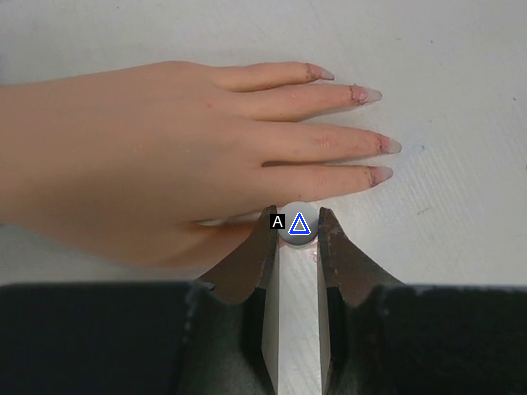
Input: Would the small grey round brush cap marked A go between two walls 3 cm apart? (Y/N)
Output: Y
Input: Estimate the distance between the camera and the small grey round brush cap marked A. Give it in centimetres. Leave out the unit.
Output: 13
